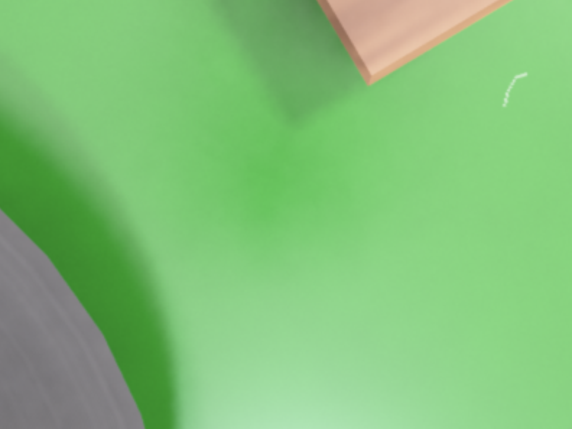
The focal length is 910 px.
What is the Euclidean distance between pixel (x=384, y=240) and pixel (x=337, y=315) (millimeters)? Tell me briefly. ~18 millimetres
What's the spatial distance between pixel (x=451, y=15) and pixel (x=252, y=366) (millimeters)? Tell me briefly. Roughly 83 millimetres in a straight line.
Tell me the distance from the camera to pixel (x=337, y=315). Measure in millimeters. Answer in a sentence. That's 180 millimetres.
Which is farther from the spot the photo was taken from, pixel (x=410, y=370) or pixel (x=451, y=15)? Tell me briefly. pixel (x=410, y=370)
